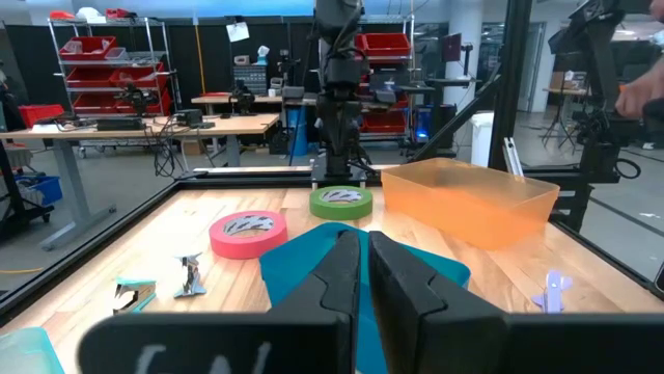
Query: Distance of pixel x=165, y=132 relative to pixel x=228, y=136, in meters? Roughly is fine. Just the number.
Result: 0.4
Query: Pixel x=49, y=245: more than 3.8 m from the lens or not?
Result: no
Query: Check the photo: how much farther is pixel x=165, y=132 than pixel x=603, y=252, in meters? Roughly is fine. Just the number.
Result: 1.5
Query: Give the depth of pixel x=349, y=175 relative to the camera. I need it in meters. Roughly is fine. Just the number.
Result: 0.8
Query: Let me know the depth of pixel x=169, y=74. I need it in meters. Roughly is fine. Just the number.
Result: 4.3
